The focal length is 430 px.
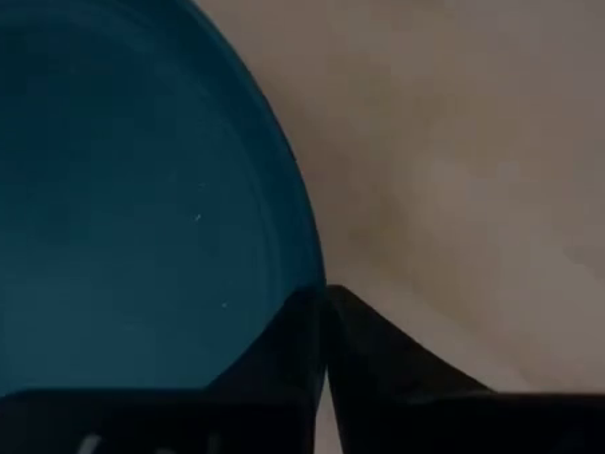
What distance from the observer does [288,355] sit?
69 millimetres

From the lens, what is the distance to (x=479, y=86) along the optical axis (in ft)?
0.544

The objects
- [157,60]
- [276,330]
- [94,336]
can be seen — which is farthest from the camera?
[94,336]

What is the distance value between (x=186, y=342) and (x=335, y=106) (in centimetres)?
10.6

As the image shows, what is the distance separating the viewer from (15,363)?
0.168 metres

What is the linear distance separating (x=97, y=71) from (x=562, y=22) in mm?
165

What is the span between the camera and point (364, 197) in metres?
0.176

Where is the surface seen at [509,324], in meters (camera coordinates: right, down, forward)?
(0.084, 0.040, 0.177)

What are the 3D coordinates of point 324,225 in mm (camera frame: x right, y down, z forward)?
(9, 0, 180)

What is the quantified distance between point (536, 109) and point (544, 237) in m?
0.049

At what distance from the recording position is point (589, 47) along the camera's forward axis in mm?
160

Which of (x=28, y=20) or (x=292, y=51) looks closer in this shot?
(x=28, y=20)

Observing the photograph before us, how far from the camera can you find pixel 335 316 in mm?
88

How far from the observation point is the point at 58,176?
15.2 centimetres

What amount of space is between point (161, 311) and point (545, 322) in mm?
150

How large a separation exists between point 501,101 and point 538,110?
1.4 cm

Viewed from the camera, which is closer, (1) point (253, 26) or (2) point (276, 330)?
(2) point (276, 330)

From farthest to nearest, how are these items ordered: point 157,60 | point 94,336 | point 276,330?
point 94,336 → point 157,60 → point 276,330

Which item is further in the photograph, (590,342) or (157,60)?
(590,342)

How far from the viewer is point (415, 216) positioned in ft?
0.575

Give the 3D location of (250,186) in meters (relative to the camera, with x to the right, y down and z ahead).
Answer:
(-0.017, -0.013, 0.143)

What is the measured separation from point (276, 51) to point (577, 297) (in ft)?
0.503

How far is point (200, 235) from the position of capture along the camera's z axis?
0.148 metres
